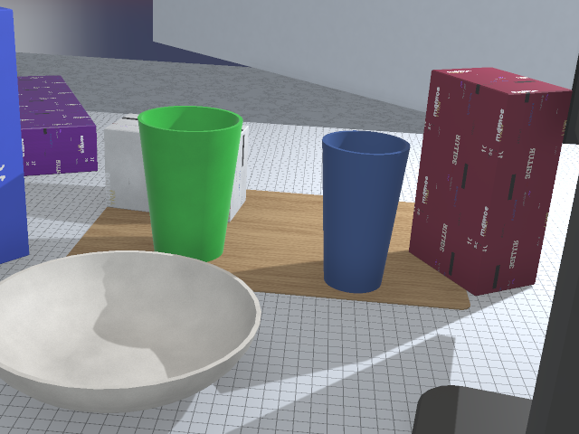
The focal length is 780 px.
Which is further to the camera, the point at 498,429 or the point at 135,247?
the point at 135,247

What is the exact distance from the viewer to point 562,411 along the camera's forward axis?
0.317 meters

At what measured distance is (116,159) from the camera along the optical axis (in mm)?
722

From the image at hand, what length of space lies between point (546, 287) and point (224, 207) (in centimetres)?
26.8

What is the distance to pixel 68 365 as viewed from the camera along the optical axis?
1.573 feet

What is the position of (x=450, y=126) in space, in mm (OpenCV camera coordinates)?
(125, -71, 613)

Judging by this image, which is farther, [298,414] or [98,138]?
[98,138]

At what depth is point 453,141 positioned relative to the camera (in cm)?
61.2

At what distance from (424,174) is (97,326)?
0.965ft

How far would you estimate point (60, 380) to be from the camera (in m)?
0.464

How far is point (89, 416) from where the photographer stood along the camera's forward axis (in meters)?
0.440

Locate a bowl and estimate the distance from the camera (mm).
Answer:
(115,329), 523 mm

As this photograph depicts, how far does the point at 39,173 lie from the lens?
2.683ft

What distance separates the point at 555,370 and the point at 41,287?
0.339 metres

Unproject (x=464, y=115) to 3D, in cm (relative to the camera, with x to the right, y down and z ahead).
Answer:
(13.3, -7.7, 59.7)

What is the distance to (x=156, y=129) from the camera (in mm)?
586

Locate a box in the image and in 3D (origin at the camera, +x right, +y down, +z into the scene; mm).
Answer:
[487,176], at (146, -30, 582)

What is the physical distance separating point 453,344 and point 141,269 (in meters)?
0.224

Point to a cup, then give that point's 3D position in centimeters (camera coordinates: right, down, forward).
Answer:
(189, 176), at (-7.7, -3.1, 59.8)

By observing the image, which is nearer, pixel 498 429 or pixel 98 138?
pixel 498 429
